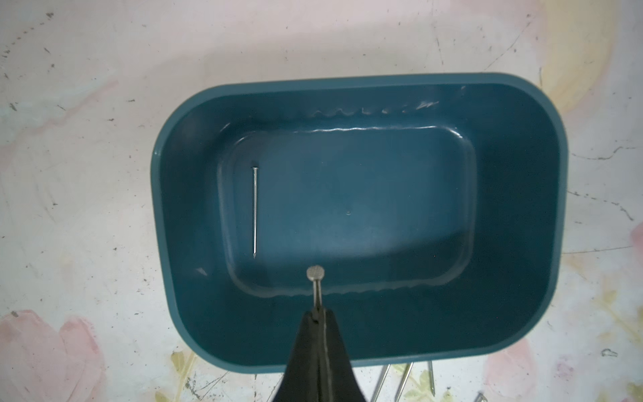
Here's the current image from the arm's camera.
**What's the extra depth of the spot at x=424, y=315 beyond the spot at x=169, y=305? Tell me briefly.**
Something like 44 mm.

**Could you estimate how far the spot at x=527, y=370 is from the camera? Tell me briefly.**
Its depth is about 224 mm.

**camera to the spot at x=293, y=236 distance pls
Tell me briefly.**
Maybe 197 mm.

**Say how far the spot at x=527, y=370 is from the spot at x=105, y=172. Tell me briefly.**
approx 429 mm

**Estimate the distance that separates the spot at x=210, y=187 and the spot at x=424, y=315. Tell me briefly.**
They're about 197 mm apart.

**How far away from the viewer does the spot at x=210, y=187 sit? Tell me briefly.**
Somewhere near 180 mm.

